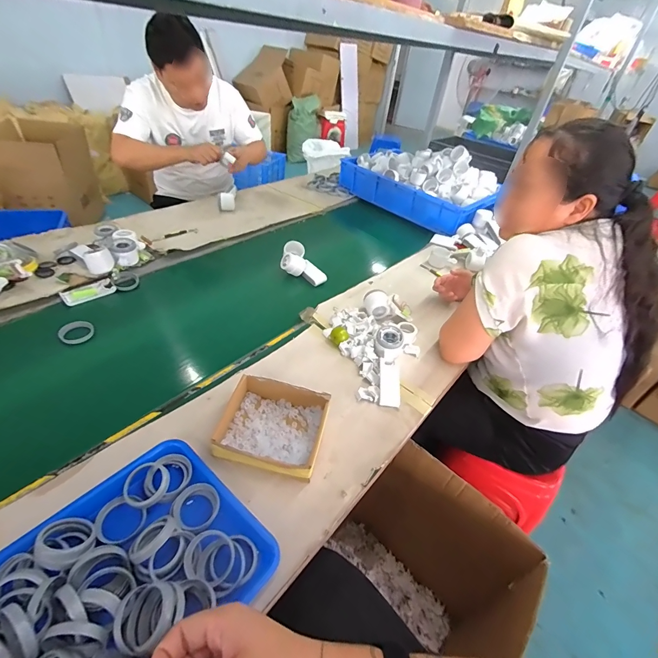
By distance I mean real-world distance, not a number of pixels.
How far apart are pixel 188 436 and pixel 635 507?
1894mm

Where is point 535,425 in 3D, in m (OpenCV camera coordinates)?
(0.456, 0.212, 0.767)

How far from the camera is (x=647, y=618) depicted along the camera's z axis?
1.17 m

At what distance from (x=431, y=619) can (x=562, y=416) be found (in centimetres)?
78.8

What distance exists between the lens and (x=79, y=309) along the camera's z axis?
822mm

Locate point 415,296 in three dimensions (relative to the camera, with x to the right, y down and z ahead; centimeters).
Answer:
(24.7, -9.2, 99.3)

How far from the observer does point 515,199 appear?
0.69 m

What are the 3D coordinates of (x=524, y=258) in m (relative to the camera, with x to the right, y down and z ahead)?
(0.362, -0.130, 0.643)

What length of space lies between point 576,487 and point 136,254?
1951 millimetres

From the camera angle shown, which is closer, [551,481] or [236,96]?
[551,481]

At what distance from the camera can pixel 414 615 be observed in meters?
1.05

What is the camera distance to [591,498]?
1497 millimetres

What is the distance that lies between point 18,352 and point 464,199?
148.3 cm

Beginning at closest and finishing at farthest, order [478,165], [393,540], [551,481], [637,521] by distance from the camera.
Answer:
[551,481] < [393,540] < [637,521] < [478,165]

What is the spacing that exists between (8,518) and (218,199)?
42.99 inches

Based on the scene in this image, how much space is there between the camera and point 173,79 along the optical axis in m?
1.34

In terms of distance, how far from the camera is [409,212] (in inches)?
55.99

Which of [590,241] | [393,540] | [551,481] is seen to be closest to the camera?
[590,241]

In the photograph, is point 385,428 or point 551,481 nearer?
point 385,428

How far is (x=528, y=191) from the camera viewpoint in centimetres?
66.3

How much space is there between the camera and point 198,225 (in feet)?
3.92

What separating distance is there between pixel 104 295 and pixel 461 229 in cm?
116.5

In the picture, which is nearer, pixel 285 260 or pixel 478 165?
pixel 285 260
